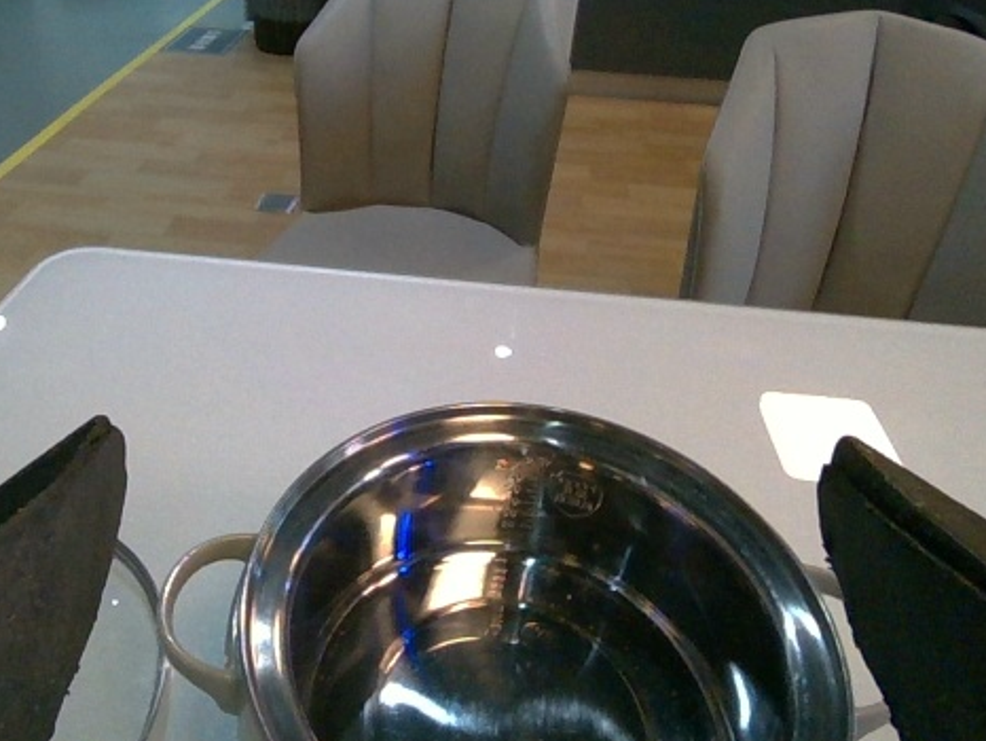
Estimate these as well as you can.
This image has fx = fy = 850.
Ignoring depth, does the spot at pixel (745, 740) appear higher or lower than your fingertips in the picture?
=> Lower
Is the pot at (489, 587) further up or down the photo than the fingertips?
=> Down
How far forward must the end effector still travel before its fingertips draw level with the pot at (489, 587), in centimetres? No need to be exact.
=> Approximately 22 cm
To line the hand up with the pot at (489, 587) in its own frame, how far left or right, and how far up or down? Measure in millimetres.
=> 42 mm right, then 287 mm down
